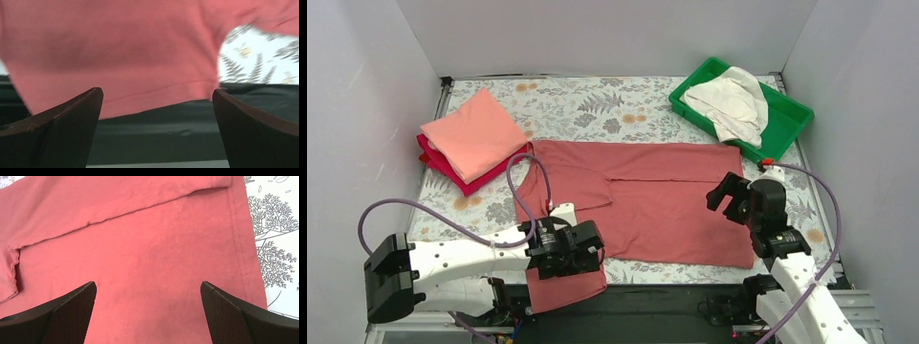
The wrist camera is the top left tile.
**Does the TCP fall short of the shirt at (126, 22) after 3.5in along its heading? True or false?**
false

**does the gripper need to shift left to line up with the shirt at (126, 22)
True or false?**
true

